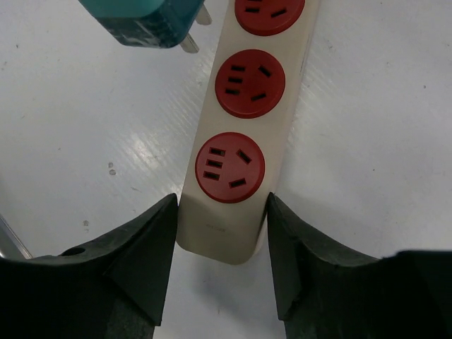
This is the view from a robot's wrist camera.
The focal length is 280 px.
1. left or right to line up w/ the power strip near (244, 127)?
right
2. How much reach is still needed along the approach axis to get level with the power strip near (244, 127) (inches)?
1.1
